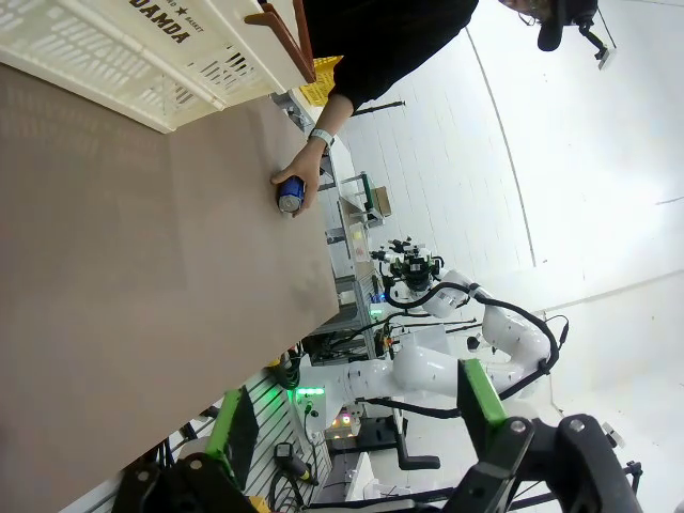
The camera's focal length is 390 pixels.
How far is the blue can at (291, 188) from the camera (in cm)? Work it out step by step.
Real size ≈ 7.9 cm
Edge pixels: (291, 176), (291, 212)
Size in pixels = 212 - 176 = 36 px
Depth = focal length * real size / size in pixels = 390 * 7.9 / 36 = 85.6 cm
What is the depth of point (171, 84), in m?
0.337
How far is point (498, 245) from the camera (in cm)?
411.3
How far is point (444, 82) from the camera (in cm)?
407.8
